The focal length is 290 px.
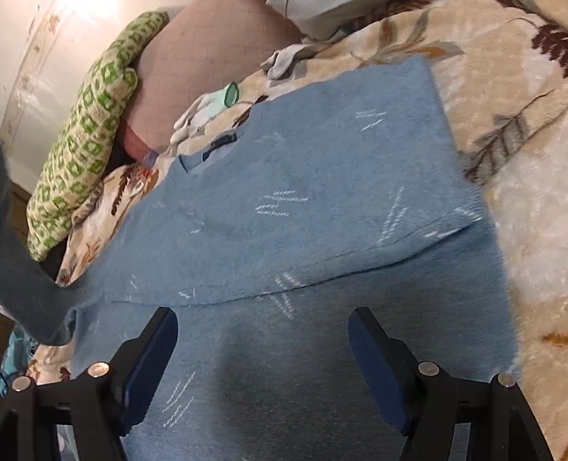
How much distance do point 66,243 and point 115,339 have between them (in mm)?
575

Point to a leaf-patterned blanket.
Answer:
(549, 144)

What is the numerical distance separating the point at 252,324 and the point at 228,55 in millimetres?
463

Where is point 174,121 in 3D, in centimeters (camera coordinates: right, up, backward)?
(-22.4, 22.8, -54.4)

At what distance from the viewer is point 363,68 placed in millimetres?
266

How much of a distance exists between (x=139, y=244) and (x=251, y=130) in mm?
219

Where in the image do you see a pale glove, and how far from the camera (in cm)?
(208, 108), 47.6 cm

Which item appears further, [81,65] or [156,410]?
[81,65]

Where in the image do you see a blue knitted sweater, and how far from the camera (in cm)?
(330, 201), 20.7 cm

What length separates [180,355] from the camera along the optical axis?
0.680 feet

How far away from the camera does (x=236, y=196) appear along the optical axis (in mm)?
287

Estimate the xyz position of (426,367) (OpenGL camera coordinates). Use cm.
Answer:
(4.4, -4.1, -7.4)

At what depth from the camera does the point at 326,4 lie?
0.845ft

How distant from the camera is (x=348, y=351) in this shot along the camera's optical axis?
0.136 metres

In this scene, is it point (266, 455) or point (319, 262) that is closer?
point (266, 455)

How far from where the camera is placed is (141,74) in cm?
49.9

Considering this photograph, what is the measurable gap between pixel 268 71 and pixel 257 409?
432mm

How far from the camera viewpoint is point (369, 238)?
0.550ft

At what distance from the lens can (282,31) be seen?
1.329ft
